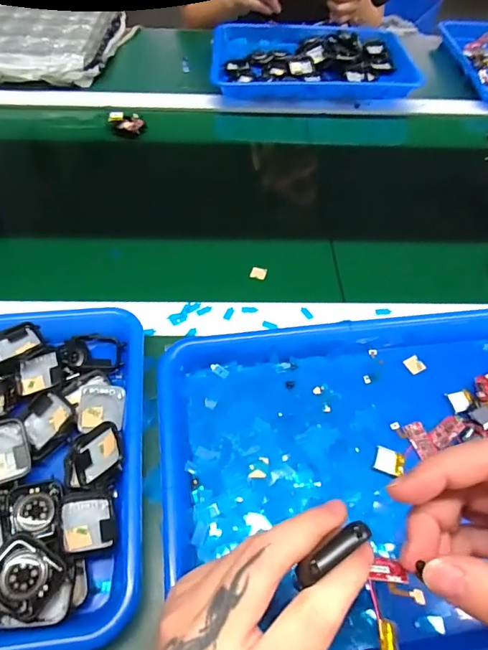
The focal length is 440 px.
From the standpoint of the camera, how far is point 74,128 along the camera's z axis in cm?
71.1

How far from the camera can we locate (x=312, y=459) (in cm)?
33.4

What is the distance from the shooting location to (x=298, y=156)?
3.557 ft

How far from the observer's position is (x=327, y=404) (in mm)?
365

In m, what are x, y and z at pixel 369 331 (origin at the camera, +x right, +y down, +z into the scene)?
(0.115, 0.006, 0.401)

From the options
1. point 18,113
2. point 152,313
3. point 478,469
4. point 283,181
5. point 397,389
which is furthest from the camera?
point 283,181

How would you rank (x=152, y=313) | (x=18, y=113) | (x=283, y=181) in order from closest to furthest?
(x=152, y=313), (x=18, y=113), (x=283, y=181)

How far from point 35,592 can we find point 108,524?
5.7cm

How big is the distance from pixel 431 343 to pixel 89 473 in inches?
12.20

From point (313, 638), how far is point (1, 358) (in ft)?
1.005

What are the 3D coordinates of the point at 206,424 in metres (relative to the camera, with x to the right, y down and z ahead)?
(-0.031, 0.080, 0.353)

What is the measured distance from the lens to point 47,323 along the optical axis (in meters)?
0.378

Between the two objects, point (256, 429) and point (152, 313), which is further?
point (152, 313)

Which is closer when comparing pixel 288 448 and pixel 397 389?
pixel 288 448

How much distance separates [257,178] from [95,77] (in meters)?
0.511

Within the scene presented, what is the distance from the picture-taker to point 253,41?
77.9 centimetres

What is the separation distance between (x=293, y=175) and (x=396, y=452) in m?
0.897

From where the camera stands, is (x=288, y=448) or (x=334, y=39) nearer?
(x=288, y=448)

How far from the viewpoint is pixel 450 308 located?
44.1 cm

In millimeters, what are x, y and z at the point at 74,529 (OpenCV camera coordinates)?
(-114, 138, 293)

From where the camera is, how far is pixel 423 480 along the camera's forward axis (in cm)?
18.5

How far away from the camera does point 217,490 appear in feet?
1.042

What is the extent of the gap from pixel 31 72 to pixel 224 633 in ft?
2.500
